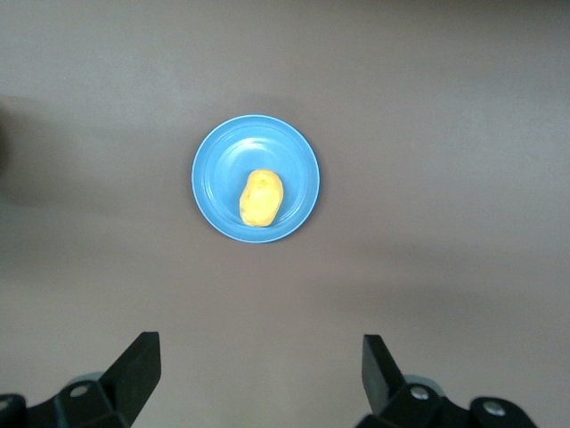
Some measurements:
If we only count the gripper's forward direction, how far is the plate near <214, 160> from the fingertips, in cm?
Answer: 39.0 centimeters
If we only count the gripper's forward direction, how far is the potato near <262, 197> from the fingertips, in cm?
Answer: 35.4 centimeters
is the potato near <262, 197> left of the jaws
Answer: yes
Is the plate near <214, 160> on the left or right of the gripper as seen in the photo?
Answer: left
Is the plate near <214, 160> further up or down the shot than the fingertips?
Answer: up
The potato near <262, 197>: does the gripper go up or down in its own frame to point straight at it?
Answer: up
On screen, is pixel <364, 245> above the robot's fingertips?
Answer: yes
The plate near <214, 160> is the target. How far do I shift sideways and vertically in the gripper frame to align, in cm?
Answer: 10.0 centimeters left; 10.2 centimeters up
